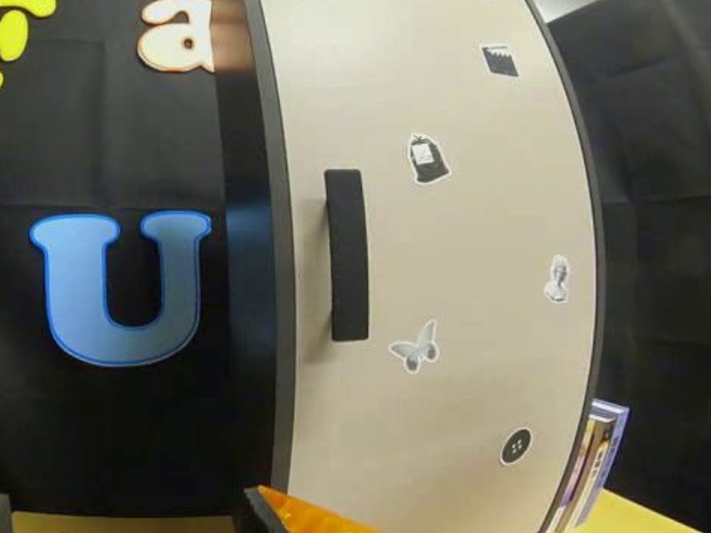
In this photo, of the point at column 116, row 83 and the point at column 473, row 342, the one closer to the camera is the point at column 473, row 342.
From where the picture was taken, the point at column 56, row 123 is about seventy-one centimetres away.
The point at column 442, row 39 is at a depth of fifty-two centimetres.
The point at column 199, row 340 lies at roughly eighty centimetres from the camera.
In this photo, of the point at column 139, row 451 and the point at column 484, row 355, the more distant one is the point at column 139, row 451.
